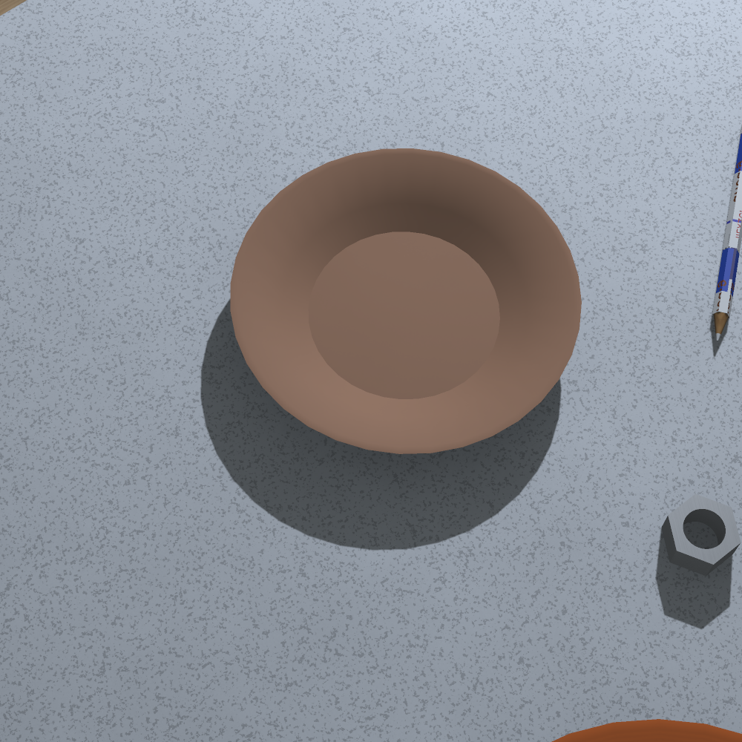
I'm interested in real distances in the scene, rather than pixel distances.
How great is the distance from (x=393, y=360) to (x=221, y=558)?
0.359 feet

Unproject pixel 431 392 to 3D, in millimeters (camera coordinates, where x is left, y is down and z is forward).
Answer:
(-25, 9, 624)

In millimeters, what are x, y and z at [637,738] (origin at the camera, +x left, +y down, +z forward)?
(-96, 133, 547)

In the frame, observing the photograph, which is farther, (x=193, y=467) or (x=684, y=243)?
(x=684, y=243)

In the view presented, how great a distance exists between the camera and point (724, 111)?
697 millimetres

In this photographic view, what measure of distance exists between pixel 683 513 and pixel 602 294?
0.11 m

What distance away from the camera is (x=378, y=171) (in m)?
0.66

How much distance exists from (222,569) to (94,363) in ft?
0.35

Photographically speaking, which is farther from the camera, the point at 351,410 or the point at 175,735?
the point at 351,410

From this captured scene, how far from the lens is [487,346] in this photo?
2.081ft

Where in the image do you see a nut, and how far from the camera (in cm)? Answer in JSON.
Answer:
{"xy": [708, 516], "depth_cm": 59.8}

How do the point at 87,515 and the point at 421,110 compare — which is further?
the point at 421,110

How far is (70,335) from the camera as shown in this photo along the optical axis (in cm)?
63.7

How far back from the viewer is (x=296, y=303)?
63.8 centimetres

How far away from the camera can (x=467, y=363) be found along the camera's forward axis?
0.63 m

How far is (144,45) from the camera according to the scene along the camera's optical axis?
2.319ft

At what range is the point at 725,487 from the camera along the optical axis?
0.61m

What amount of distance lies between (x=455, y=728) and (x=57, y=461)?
0.19 meters
